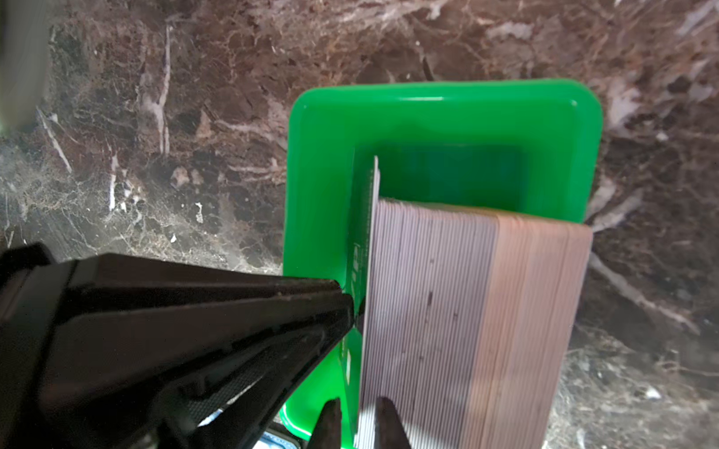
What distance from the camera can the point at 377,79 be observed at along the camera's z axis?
141 mm

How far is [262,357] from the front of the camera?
0.102 m

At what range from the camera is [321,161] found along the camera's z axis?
0.404 feet

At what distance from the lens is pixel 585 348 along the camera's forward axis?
4.60 inches

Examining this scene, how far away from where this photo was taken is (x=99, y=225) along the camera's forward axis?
0.755 ft

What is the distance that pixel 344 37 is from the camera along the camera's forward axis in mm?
145

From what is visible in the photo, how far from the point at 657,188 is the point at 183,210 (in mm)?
236

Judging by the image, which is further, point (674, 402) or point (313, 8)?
point (313, 8)

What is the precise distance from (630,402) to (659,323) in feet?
0.103

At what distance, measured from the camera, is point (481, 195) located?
124 mm

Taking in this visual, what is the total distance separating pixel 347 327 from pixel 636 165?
11.6 centimetres

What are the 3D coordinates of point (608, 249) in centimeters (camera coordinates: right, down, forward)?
(9.3, 0.9, 11.2)

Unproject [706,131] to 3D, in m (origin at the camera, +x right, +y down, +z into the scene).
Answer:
(0.113, -0.028, 0.101)

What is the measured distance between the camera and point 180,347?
67 millimetres

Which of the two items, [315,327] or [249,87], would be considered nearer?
[315,327]

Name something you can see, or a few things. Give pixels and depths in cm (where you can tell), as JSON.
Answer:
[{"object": "credit cards", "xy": [463, 328], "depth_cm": 8.6}, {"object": "green tray", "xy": [440, 91]}]

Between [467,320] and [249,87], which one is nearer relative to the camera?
[467,320]

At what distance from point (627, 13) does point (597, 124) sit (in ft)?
0.195
